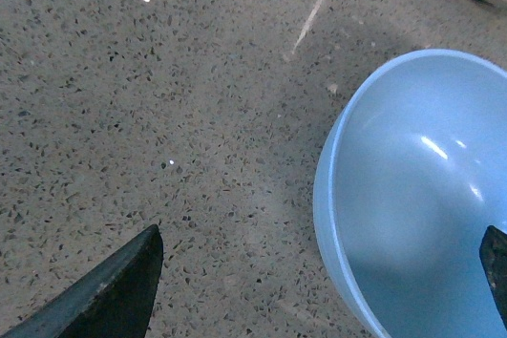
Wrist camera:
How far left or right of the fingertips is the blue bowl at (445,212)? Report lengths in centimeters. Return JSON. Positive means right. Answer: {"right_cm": 8.3}
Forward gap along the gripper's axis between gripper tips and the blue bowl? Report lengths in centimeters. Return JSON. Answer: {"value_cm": 9.2}
